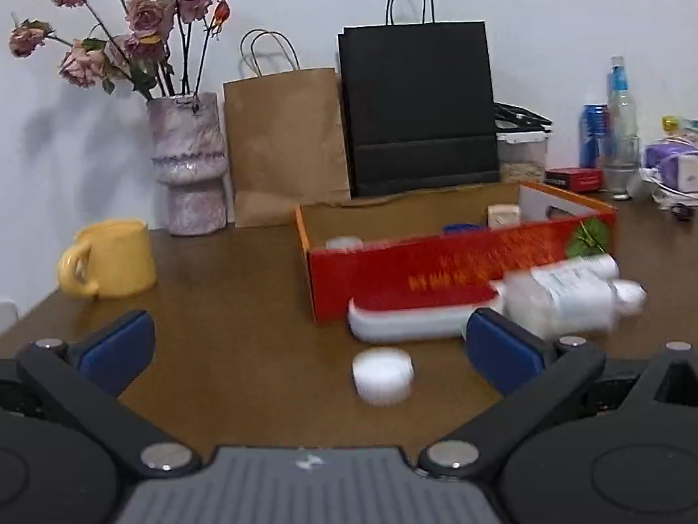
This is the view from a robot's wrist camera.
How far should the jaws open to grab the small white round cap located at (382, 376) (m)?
about 0.043 metres
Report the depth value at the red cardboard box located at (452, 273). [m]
about 0.434 metres
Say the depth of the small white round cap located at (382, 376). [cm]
about 30.7 centimetres
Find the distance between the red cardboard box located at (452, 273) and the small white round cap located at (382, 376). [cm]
about 15.9 centimetres
